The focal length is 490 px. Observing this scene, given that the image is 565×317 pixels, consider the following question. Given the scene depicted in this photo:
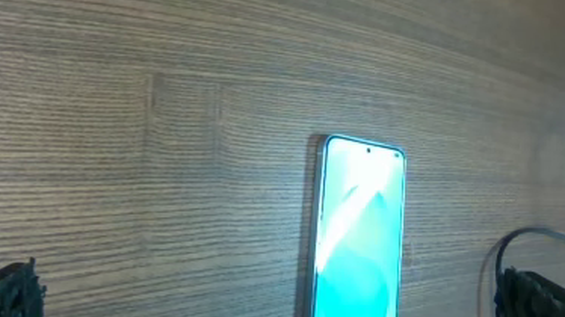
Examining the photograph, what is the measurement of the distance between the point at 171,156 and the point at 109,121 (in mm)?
33

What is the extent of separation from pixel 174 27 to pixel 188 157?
0.207ft

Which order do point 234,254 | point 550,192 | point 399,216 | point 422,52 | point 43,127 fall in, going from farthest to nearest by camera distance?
point 550,192
point 422,52
point 399,216
point 234,254
point 43,127

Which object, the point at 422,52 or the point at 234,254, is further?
the point at 422,52

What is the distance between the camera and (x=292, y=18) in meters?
0.277

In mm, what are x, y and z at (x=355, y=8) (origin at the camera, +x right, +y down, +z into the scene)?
(47, -97, 310)

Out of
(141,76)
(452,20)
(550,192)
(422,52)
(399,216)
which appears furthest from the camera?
(550,192)

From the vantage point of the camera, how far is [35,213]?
194 millimetres

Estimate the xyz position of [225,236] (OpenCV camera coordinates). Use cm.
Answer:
(-2.8, 3.8, 24.7)

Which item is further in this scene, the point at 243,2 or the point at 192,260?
the point at 243,2

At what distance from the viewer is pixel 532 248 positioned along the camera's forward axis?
43.6cm

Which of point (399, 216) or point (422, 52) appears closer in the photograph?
point (399, 216)

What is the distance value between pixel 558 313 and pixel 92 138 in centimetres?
18.2

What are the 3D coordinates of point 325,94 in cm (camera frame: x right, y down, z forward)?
(2.6, -3.9, 29.1)

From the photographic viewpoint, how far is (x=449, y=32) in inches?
14.66

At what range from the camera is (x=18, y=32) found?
191 mm

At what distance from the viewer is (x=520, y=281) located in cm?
9.6

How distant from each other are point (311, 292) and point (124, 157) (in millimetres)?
125

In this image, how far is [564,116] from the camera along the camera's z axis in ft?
1.605

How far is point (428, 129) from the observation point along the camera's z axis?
0.351 meters

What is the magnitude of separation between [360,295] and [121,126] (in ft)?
0.545

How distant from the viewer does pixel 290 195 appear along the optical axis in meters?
0.272

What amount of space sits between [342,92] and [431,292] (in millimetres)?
155
